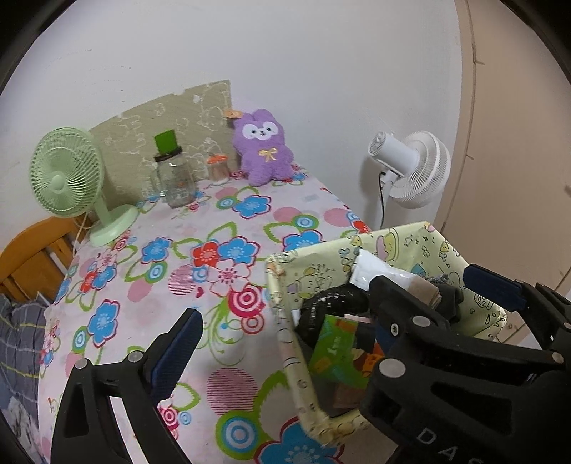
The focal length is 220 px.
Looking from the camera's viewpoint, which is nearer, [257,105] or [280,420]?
[280,420]

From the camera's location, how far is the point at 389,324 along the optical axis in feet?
0.266

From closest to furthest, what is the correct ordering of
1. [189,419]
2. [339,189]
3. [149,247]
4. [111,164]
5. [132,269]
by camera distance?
1. [189,419]
2. [132,269]
3. [149,247]
4. [111,164]
5. [339,189]

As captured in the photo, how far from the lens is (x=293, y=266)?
203 millimetres

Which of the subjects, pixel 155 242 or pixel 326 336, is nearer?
pixel 326 336

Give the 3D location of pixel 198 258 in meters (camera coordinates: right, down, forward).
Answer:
(-0.149, 0.015, 0.346)

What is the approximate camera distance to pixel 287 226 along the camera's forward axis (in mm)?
391

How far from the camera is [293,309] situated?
24.1 centimetres

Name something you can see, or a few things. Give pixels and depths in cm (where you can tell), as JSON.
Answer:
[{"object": "glass jar", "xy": [175, 178]}, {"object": "yellow fabric storage box", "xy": [296, 364], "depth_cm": 12.4}, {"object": "green packet", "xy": [339, 353], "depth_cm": 15.5}, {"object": "green desk fan", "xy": [68, 171]}, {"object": "flowered worktop", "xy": [214, 286], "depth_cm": 30.2}, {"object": "purple plush toy", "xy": [262, 146], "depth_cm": 48.9}]

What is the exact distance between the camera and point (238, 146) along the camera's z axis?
50.7 centimetres

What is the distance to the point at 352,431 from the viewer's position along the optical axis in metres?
0.086

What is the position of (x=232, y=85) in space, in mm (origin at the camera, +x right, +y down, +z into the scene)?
(-149, -442, 459)

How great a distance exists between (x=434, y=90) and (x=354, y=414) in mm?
1107

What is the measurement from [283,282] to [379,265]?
0.091m

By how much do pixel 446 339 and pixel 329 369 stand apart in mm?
120

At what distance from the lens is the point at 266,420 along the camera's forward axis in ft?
0.551

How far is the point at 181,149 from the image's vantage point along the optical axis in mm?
425

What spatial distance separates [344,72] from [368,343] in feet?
2.428
